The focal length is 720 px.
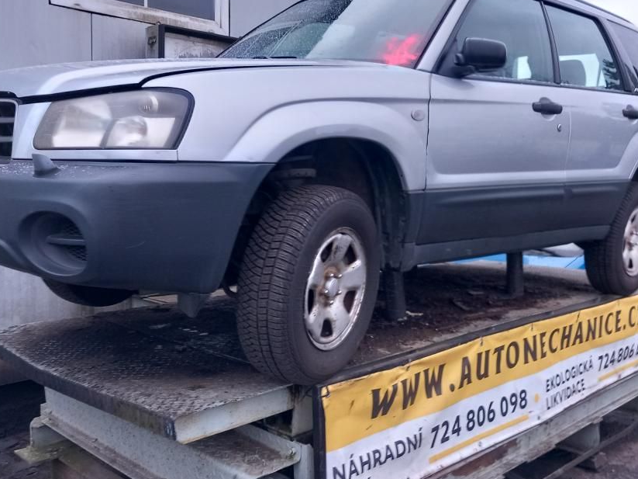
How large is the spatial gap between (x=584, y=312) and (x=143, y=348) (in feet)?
7.30

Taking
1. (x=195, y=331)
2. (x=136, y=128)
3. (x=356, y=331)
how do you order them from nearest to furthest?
(x=136, y=128) < (x=356, y=331) < (x=195, y=331)

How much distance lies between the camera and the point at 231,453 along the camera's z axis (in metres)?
2.41

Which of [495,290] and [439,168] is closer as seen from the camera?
[439,168]

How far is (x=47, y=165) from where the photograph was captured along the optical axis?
2.13m

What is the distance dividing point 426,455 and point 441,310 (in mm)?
962

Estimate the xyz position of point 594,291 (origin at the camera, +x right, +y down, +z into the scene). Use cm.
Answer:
(167, 32, 433)

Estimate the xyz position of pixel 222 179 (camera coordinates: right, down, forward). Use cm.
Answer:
(-28, -17, 213)

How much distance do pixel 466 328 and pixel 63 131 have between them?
187 centimetres

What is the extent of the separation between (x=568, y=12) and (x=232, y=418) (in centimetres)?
291

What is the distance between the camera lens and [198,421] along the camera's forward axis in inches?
85.3

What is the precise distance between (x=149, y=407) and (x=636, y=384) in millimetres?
3315

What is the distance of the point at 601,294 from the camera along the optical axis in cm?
421

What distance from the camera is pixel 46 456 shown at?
312cm

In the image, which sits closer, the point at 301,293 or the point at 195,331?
the point at 301,293

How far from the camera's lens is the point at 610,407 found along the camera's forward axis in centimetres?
404

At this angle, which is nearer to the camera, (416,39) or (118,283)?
(118,283)

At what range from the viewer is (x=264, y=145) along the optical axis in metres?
2.21

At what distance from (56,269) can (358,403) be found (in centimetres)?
108

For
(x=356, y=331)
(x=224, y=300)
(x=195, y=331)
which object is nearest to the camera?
(x=356, y=331)

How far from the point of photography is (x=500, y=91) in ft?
10.3

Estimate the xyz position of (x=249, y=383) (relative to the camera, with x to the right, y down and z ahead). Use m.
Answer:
(-0.23, 0.48, 2.44)

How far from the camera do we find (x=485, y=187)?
3.08 meters
